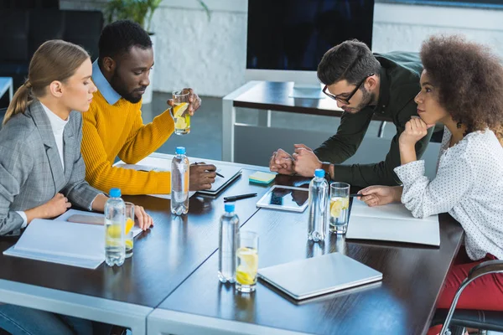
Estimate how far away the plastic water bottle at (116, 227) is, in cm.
172.9
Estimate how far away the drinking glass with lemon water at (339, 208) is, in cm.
201.6
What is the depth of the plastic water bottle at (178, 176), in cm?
212.7
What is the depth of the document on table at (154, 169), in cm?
252.7
